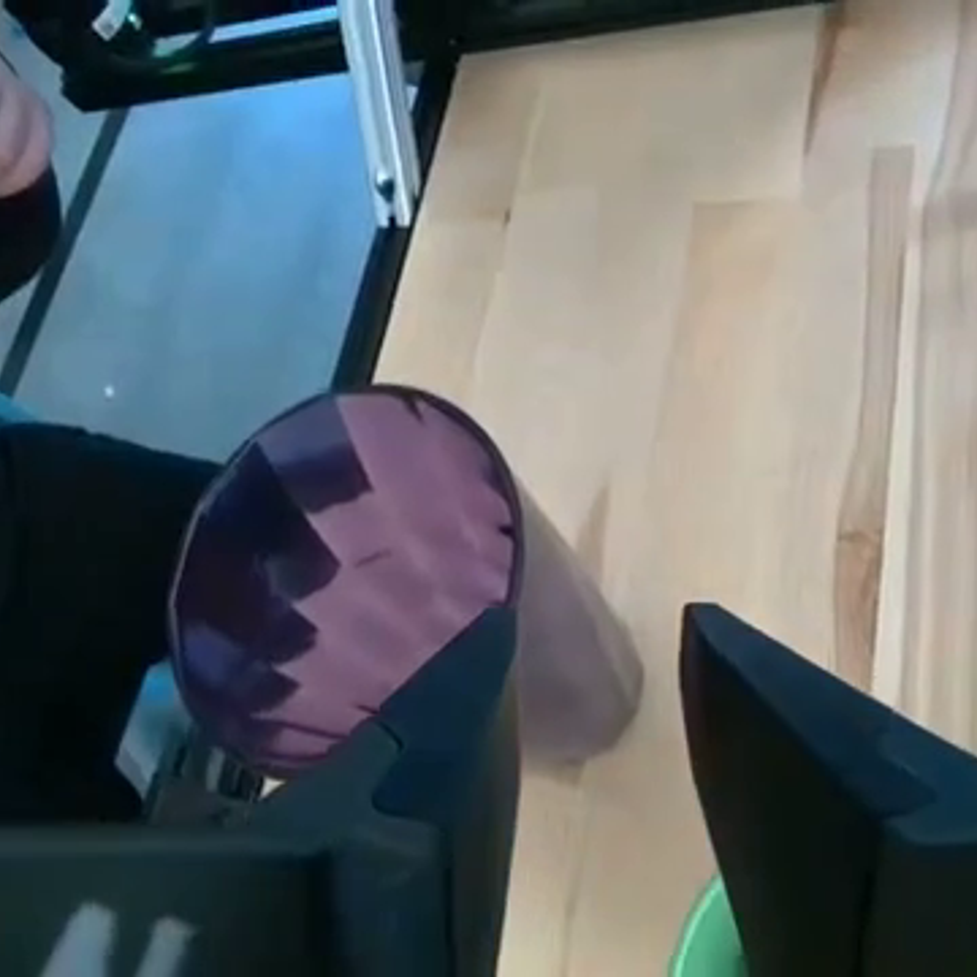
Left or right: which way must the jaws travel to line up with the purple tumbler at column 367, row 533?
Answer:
I'm going with left.
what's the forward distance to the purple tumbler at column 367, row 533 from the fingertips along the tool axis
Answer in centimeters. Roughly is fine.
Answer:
Close to 10 cm.
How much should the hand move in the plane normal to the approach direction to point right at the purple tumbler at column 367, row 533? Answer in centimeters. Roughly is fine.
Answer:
It's 5 cm left and 3 cm down.
